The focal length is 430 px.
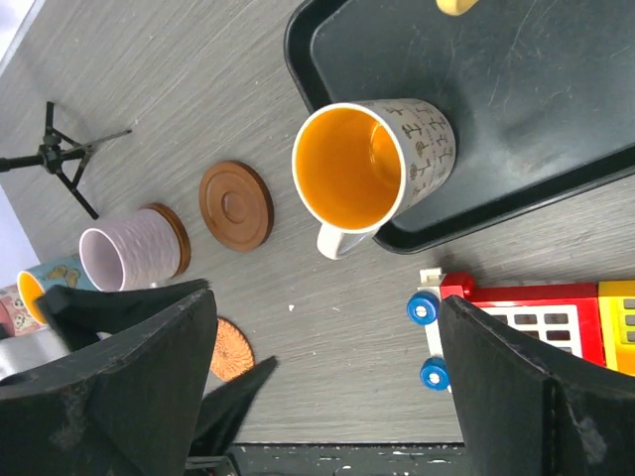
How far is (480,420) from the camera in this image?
4.06 inches

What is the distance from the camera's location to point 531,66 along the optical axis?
1.029 feet

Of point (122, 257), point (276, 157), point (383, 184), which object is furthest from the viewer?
point (122, 257)

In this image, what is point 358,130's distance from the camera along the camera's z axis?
1.156 ft

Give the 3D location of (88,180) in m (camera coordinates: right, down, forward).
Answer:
(-0.358, -0.089, 0.685)

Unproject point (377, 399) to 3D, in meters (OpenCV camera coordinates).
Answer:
(0.070, 0.188, 0.496)

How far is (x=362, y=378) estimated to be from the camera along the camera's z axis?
49.9 centimetres

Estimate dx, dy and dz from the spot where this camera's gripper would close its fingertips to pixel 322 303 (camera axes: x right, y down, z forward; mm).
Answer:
(4, 56, 348)

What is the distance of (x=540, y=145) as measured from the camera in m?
0.33

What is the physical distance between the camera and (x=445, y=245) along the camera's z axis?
15.49 inches

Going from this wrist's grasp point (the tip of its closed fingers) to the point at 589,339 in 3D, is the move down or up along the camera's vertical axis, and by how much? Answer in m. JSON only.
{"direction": "down", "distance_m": 0.057}

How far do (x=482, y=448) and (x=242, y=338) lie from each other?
20.29 inches

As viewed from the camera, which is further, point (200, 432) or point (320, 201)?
point (320, 201)

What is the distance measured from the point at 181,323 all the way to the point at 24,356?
14.5 centimetres

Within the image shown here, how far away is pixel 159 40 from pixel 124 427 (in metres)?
0.53

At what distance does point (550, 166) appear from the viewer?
32.6 centimetres

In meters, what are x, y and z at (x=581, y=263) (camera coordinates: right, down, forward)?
(0.212, 0.020, 0.334)

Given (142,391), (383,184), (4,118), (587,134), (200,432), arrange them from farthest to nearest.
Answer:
(4,118) → (383,184) → (587,134) → (200,432) → (142,391)

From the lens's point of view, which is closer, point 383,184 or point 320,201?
point 320,201

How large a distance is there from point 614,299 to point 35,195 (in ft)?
2.93

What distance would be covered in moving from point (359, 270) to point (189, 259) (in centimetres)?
26.8

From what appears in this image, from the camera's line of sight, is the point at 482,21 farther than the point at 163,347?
Yes

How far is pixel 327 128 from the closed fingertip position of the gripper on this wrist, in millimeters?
192

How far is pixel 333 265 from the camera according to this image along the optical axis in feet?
1.55

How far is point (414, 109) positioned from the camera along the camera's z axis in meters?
0.32

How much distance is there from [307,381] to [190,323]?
18.14 inches

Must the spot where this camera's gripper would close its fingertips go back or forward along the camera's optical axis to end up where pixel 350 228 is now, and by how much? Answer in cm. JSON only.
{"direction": "forward", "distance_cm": 15.2}
